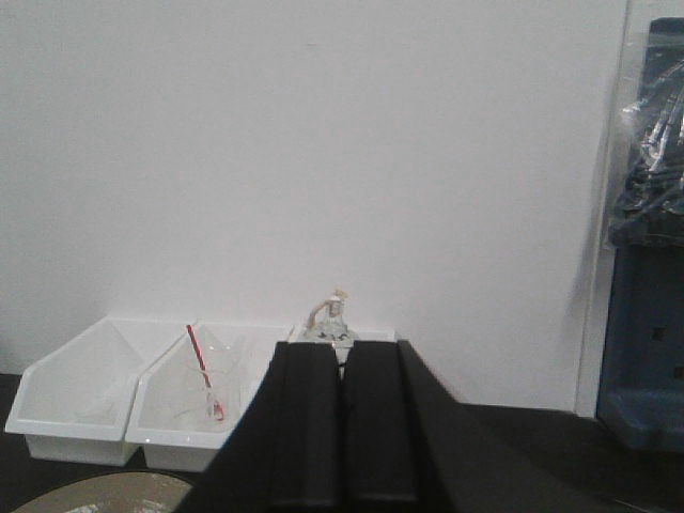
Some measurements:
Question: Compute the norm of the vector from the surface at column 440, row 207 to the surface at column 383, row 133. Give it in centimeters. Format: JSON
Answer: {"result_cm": 13.5}

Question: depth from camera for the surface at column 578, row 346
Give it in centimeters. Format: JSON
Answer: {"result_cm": 77.9}

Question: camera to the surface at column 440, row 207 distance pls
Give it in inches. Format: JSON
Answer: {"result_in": 29.9}

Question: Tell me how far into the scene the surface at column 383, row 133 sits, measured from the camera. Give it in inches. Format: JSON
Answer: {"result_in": 29.4}

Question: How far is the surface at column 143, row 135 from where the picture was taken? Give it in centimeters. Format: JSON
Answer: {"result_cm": 78.8}

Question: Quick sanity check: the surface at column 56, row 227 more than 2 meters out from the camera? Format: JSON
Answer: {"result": false}

